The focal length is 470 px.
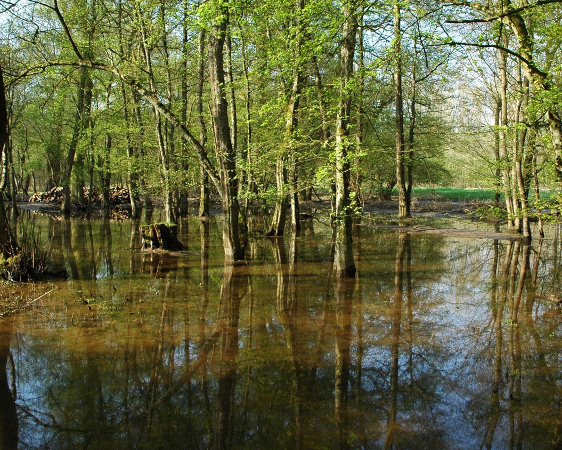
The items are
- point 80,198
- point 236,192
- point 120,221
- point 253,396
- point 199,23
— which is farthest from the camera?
point 80,198

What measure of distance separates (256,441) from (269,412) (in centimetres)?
48

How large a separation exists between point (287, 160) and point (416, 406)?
34.7ft

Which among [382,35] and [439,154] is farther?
[439,154]

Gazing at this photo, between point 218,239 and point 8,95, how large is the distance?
39.6 feet

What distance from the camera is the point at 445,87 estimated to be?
23.0 meters

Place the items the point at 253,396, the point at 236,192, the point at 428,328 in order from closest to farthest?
the point at 253,396, the point at 428,328, the point at 236,192

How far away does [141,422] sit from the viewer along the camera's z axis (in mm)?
4316

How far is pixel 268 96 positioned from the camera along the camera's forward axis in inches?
752

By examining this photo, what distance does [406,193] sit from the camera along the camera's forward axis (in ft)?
84.1

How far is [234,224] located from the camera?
1230cm

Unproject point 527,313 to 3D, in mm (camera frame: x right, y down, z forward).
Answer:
(4314, 1541, 7985)

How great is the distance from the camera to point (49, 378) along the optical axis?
17.4 feet

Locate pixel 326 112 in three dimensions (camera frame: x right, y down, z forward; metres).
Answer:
(0.97, -2.37, 9.76)

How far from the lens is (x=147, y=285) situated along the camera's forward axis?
987cm

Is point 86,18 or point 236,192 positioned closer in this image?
point 236,192

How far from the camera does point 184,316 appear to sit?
767 cm

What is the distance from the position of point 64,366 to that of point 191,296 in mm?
3481

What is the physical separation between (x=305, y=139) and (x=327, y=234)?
8966 millimetres

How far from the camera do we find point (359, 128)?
1508 cm

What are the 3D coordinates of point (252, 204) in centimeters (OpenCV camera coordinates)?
(-219, -161, 3661)

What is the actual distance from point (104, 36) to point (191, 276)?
1884 centimetres
